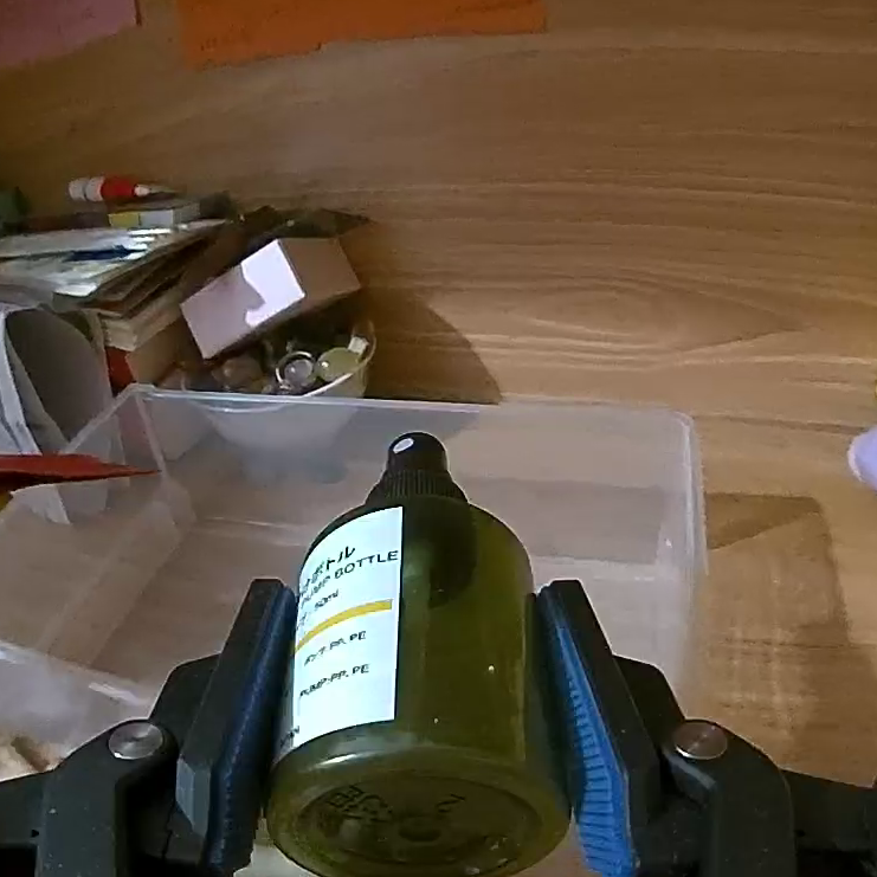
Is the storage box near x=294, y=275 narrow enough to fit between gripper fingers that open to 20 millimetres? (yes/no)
no
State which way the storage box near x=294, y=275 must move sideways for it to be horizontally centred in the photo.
right
